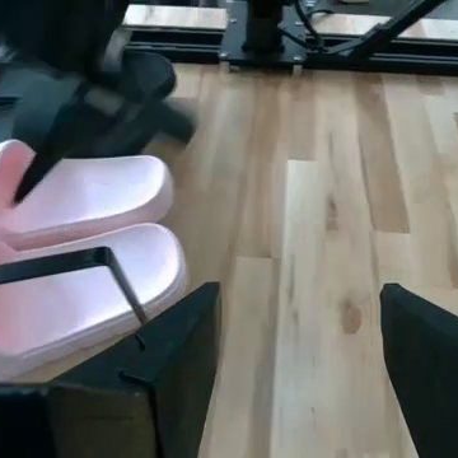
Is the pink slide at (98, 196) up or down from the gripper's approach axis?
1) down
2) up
1
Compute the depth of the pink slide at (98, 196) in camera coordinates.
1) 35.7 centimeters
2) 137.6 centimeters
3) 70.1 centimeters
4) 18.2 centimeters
1
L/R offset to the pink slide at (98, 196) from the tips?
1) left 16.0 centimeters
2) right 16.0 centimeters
1
